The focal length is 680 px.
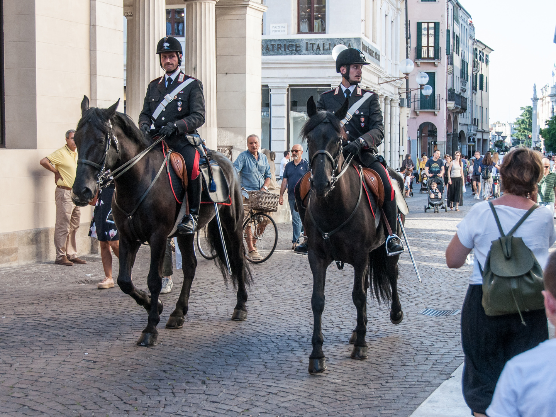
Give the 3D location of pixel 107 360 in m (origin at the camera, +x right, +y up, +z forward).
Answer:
(-1.43, -1.28, 5.72)

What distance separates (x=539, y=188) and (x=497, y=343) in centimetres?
1307

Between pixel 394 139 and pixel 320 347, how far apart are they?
35.9 metres

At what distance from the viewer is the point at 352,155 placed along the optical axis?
6102 mm

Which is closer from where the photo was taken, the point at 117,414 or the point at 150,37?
the point at 117,414

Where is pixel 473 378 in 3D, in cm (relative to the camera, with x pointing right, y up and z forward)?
(102, -89, 350)

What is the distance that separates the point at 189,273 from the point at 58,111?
19.8 ft

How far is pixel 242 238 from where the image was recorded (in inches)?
315

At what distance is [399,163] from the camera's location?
1696 inches

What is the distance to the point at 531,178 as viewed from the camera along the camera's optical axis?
3528mm

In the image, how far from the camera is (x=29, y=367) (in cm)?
547

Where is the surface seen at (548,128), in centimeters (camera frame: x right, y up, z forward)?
(3106, 921, 7740)

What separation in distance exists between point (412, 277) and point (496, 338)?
671 centimetres

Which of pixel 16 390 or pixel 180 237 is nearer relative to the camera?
pixel 16 390

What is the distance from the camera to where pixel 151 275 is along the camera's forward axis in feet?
21.3

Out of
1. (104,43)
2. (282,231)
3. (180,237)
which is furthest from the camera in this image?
(282,231)

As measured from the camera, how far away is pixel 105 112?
6010mm

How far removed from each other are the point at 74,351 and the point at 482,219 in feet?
12.9

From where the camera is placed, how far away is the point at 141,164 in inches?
256

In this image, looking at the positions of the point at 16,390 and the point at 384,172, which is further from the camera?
the point at 384,172

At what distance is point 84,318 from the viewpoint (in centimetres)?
725

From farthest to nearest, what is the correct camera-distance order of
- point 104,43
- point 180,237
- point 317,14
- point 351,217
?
1. point 317,14
2. point 104,43
3. point 180,237
4. point 351,217

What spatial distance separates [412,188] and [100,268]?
30973 millimetres
